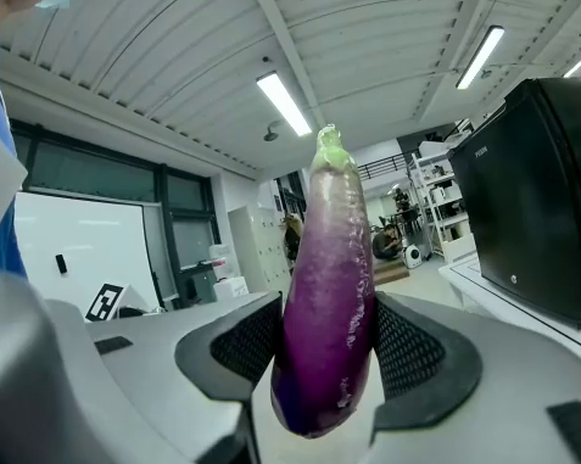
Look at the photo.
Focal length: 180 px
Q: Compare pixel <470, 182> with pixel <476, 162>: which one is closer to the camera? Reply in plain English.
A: Looking at pixel <470, 182> and pixel <476, 162>, the camera sits closer to pixel <476, 162>.
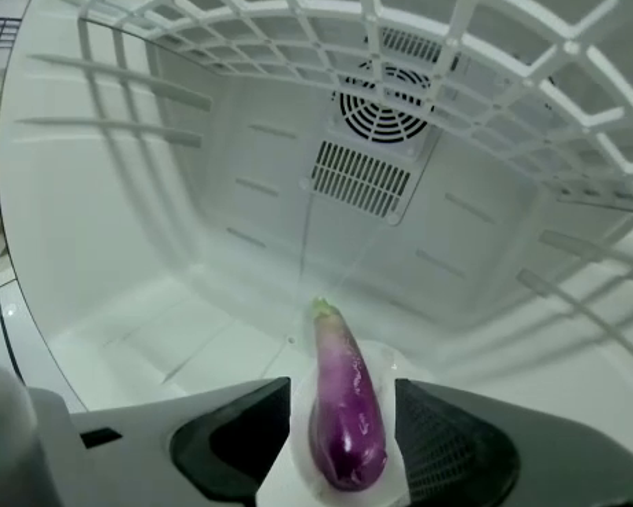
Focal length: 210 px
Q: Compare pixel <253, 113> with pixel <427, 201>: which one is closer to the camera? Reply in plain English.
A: Looking at pixel <253, 113> and pixel <427, 201>, the camera sits closer to pixel <427, 201>.
